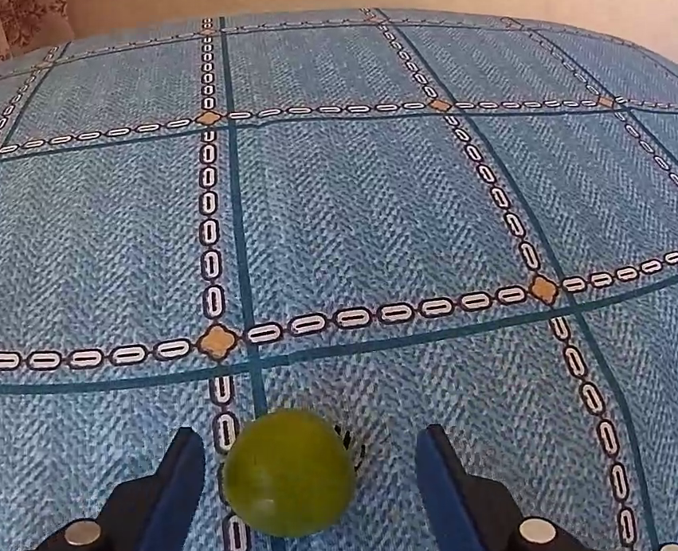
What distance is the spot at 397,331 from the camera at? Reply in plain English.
Depth: 17.1cm.
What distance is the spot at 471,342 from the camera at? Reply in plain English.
Depth: 17.0cm.
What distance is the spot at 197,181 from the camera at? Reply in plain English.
Depth: 20.8cm.
